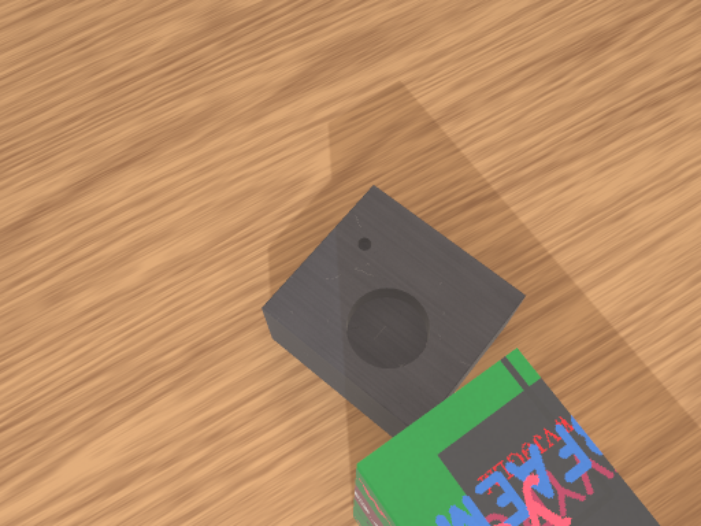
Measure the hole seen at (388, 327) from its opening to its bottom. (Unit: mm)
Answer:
Approx. 11 mm.
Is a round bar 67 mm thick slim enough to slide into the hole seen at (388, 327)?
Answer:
No.
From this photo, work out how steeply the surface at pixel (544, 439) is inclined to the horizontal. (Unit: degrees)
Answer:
Approx. 0°.
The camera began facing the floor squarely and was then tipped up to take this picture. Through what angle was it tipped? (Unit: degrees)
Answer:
Approx. 22°.
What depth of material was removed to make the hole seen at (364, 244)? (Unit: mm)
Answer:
Approx. 4 mm.
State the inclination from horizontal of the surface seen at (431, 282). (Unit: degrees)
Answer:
Approx. 0°.
